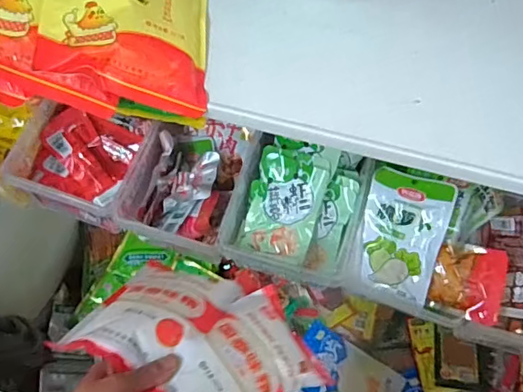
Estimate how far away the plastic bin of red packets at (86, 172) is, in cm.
71.5
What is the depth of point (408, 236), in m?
0.615
